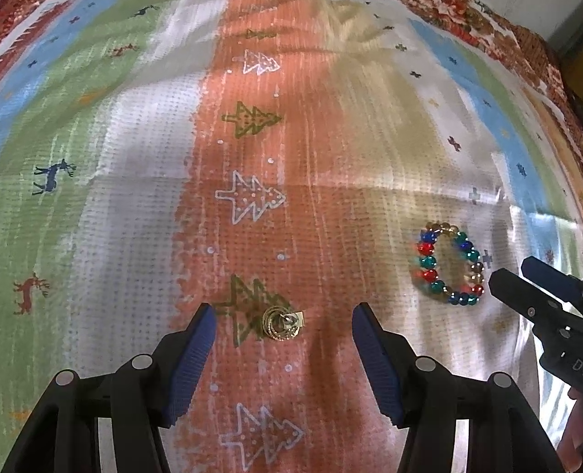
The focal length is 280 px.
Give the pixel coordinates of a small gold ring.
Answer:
(282, 323)

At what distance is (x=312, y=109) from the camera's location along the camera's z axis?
20.9 cm

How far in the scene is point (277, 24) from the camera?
0.255m

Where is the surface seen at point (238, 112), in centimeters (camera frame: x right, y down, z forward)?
(-3.9, -9.3, 19.2)

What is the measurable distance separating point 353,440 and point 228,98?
0.807 ft

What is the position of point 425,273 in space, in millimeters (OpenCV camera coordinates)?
(91, 25, 173)

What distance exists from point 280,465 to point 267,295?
96 mm

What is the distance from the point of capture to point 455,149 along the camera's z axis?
0.754 feet

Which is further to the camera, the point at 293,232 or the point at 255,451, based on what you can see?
the point at 293,232

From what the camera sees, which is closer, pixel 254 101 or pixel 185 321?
pixel 185 321

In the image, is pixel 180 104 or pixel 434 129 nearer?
pixel 180 104

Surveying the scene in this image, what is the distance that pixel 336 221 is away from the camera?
0.175 m

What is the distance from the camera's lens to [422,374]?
66 millimetres

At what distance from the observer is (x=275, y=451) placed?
11.3cm

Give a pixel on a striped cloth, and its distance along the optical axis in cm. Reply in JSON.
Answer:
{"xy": [132, 212], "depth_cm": 14.6}

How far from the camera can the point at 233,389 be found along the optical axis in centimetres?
12.3

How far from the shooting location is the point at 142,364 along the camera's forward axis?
71 mm

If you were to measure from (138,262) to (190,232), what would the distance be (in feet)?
0.112
